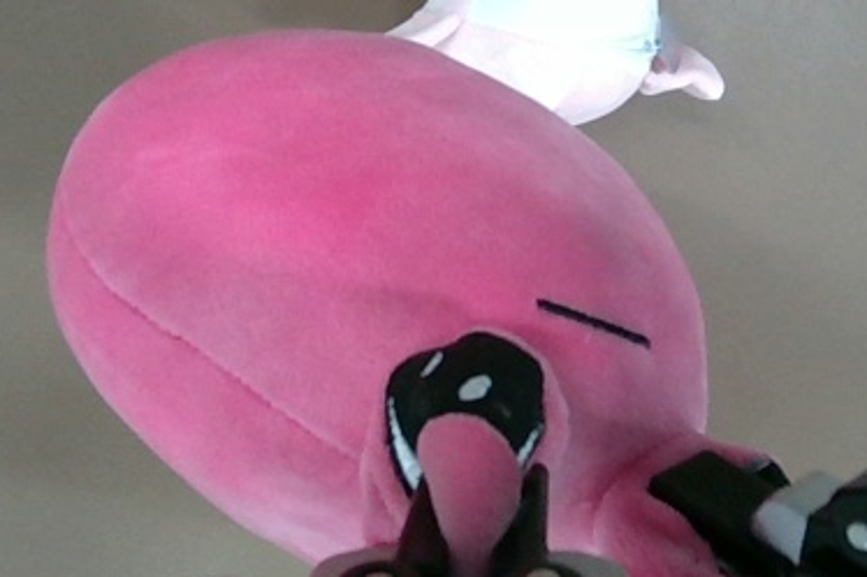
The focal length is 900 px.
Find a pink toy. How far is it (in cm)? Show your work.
Position in the image: (353, 274)
Opposite edges: (111, 95), (715, 565)
Size in pixels = sqrt((715 - 111)^2 + (565 - 95)^2) = 765 px
Actual size: about 17.0 cm
Depth = focal length * actual size / size in pixels = 900 * 17.0 / 765 = 20.0 cm
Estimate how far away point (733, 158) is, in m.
0.60
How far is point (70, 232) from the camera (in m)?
0.20
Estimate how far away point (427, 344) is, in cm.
17.6
